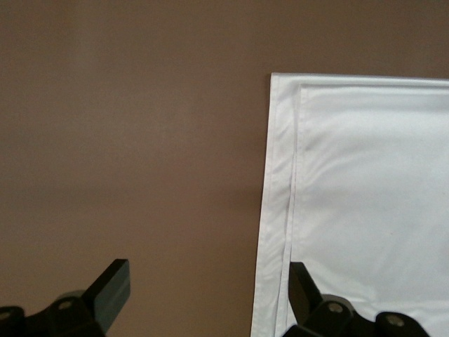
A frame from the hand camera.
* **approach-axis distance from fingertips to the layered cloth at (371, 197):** 26.9 centimetres
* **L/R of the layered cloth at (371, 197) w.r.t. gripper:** right
